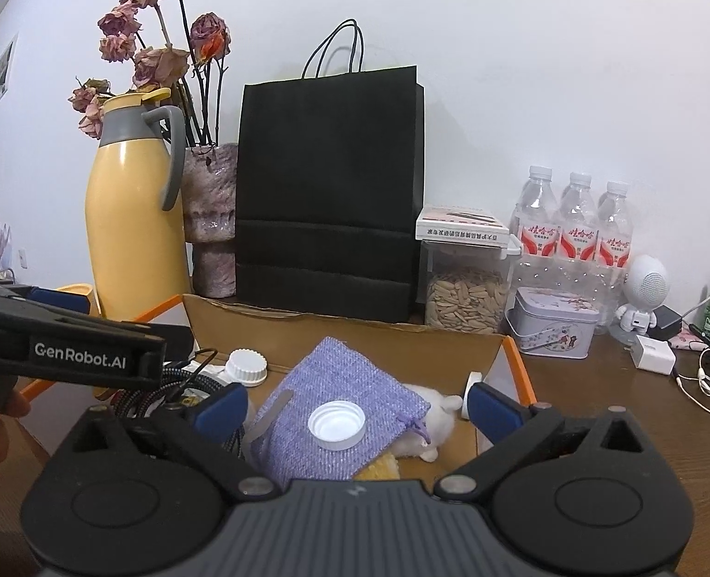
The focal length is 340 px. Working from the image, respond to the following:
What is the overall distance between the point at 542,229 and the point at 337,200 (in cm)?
27.2

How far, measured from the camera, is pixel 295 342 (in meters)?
0.316

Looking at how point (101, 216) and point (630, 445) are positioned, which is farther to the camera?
point (101, 216)

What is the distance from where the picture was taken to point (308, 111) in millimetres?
393

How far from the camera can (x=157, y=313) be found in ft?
0.987

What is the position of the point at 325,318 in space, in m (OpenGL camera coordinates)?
(-0.026, -0.026, -0.300)

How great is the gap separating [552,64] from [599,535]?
561 millimetres

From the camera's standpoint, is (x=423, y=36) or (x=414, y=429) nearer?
(x=414, y=429)

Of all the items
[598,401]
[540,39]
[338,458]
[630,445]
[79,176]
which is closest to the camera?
[630,445]

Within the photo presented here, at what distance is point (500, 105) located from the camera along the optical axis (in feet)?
1.357

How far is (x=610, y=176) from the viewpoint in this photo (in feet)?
1.287

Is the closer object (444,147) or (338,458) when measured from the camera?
(338,458)

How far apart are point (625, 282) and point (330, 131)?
1.533 feet

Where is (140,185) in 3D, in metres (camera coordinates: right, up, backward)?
(-0.250, 0.122, -0.334)

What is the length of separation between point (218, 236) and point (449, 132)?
14.39 inches

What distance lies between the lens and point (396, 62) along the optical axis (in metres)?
0.431

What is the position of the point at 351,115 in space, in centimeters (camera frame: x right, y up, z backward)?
(-0.4, 20.6, -37.6)

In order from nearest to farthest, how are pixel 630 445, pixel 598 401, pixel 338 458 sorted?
pixel 630 445, pixel 338 458, pixel 598 401

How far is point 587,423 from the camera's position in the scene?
7.5 cm

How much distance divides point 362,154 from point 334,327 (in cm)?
20.9

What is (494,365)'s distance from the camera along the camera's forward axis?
26.8cm

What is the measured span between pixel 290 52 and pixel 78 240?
0.764 meters

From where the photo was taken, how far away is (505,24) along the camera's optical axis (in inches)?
14.41
